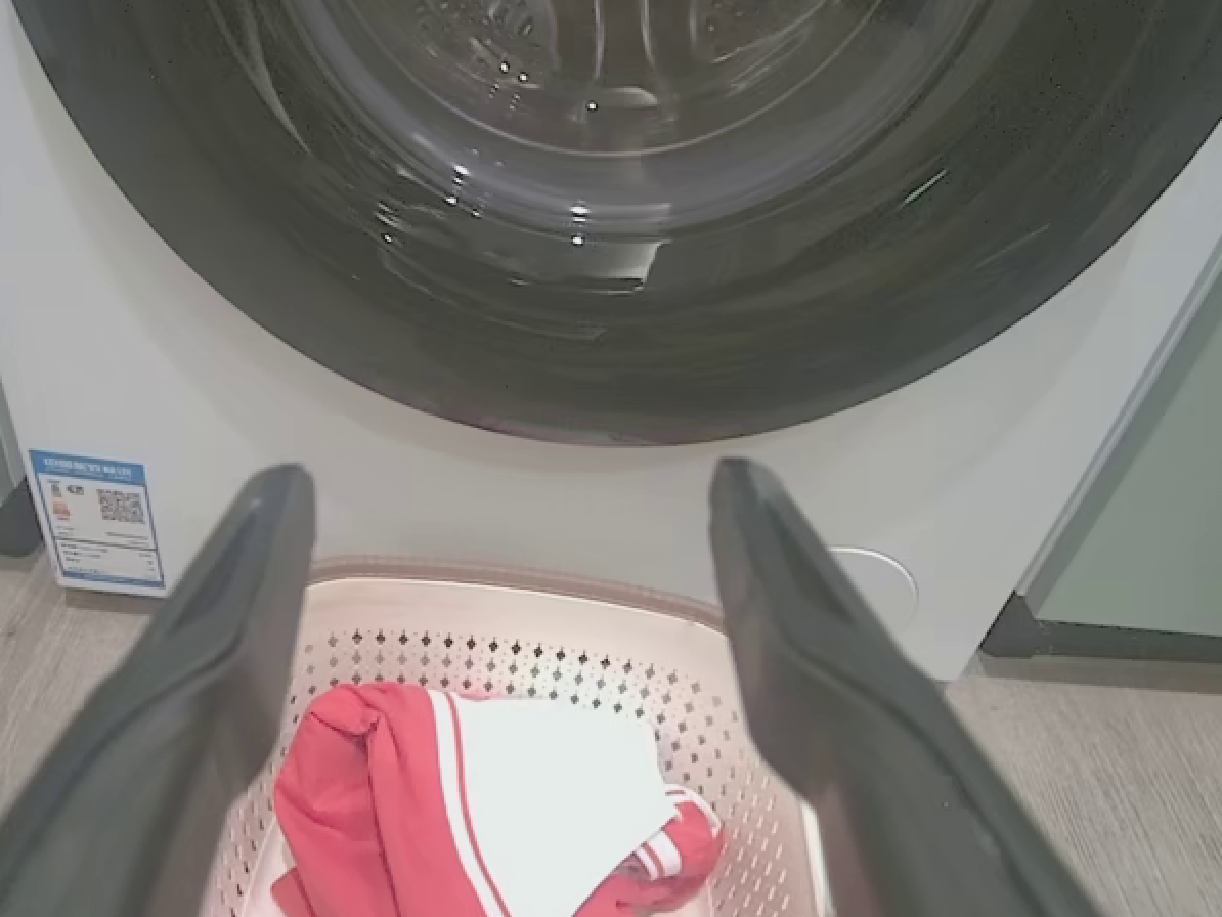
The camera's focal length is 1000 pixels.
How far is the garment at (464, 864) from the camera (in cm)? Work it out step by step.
Real span ≈ 22.0 cm
Endpoints: (287, 843), (693, 893)
Span in pixels = √((693 − 287)² + (893 − 843)²) = 409 px
Distance = focal length × real span / span in pixels = 1000 × 22.0 / 409 = 53.8 cm
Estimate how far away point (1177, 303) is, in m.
0.502
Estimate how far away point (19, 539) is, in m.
0.711
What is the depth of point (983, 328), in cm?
46.1
